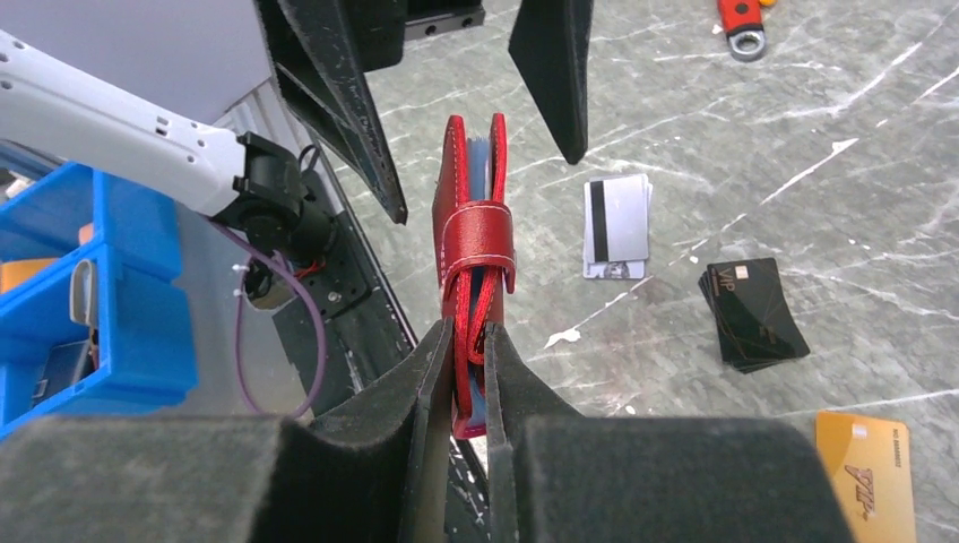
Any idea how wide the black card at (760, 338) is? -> 6 centimeters
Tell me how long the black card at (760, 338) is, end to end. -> 9 centimeters
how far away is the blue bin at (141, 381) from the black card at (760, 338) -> 57 centimeters
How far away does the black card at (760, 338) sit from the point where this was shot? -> 39 centimeters
